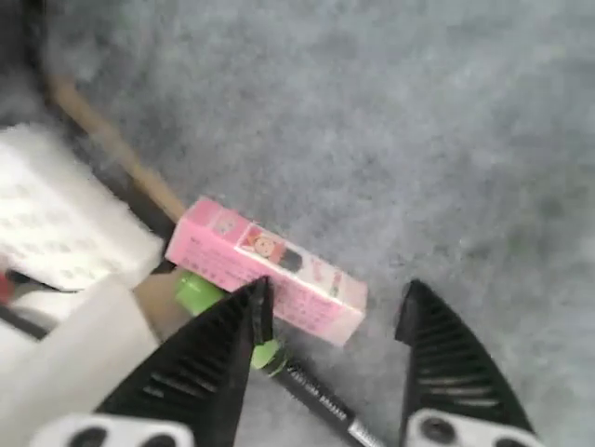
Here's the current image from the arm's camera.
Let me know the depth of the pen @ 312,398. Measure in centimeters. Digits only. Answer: 14.7
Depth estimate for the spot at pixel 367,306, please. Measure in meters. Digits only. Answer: 0.132
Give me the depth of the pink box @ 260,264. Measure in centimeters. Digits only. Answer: 12.0
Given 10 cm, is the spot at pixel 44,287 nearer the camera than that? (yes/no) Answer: no
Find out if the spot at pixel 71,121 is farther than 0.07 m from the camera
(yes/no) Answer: yes
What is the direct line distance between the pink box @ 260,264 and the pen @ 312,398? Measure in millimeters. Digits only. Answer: 58
